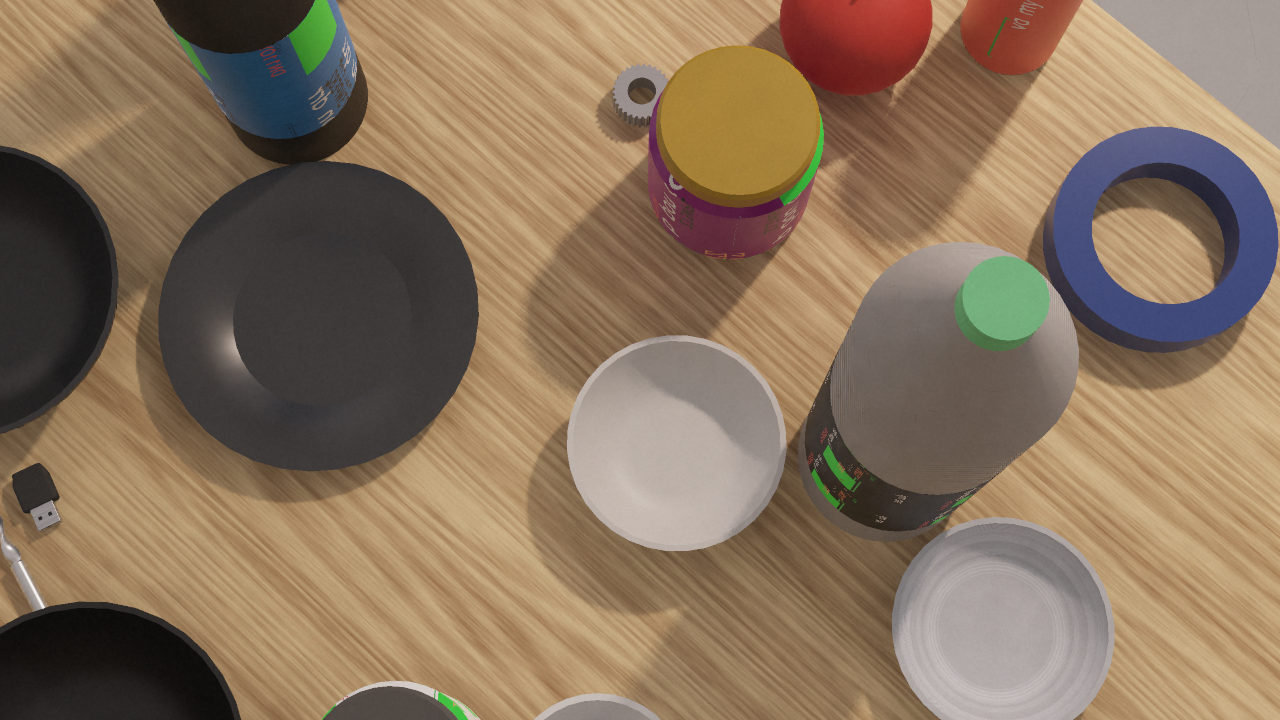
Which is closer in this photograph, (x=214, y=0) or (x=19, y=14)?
(x=214, y=0)

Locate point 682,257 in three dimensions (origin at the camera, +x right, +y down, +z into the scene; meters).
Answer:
(0.022, -0.054, 0.941)

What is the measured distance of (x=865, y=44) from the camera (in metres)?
0.90

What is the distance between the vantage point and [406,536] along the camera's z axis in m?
0.91

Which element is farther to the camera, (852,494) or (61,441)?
(61,441)

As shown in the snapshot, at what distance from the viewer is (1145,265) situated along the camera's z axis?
3.085ft

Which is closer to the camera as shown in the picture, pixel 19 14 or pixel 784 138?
pixel 784 138

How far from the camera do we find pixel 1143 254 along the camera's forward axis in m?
0.94

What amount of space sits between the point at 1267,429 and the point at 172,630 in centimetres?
55.7

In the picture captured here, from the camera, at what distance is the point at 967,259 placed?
0.67m

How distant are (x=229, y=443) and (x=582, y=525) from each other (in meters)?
0.18

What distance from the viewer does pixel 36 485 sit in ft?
2.97

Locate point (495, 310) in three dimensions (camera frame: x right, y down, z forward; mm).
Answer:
(-75, -26, 934)

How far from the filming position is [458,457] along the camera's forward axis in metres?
0.92

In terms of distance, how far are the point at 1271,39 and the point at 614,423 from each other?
1.04 m

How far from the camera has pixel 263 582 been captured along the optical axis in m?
0.90

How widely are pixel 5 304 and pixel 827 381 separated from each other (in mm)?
439
